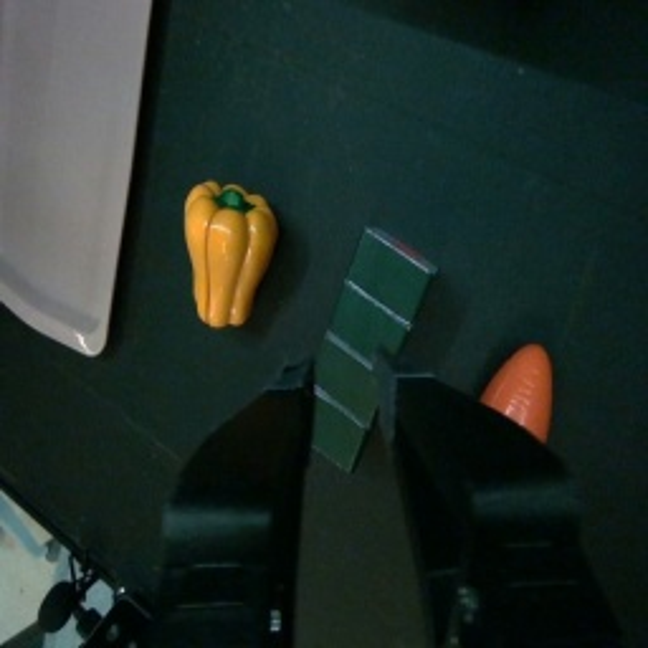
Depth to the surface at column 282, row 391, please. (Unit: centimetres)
It's roughly 11.2cm from the lens.
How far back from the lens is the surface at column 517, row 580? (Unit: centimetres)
Somewhere near 6.7cm.
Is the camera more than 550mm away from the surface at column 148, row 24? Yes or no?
no
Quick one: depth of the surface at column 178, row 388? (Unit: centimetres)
It's roughly 28.0cm from the lens.
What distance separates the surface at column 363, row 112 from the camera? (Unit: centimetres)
22.0cm, roughly.
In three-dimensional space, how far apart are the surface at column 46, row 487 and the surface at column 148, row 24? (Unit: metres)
Roughly 0.295m.
